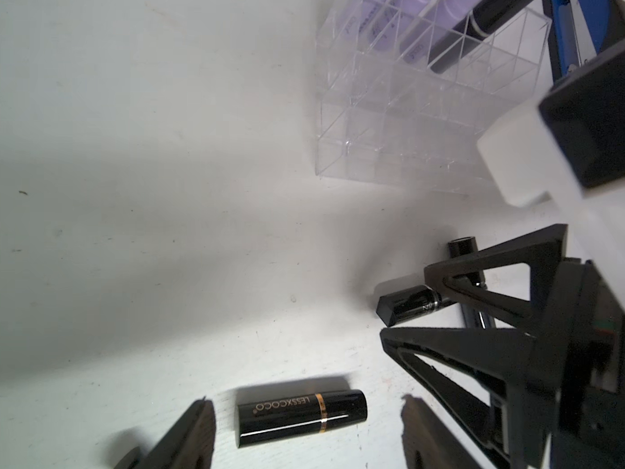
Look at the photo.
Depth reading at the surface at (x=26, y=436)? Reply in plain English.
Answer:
Estimated at 0.136 metres.
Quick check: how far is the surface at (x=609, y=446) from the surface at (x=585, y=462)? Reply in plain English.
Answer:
Looks like 0.012 metres.
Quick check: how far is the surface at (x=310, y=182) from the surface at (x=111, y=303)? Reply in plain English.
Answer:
Roughly 0.132 metres.
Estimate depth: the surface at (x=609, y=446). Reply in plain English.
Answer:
I'd estimate 0.092 metres.
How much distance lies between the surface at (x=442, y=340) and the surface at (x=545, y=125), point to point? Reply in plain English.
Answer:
0.089 metres or so.
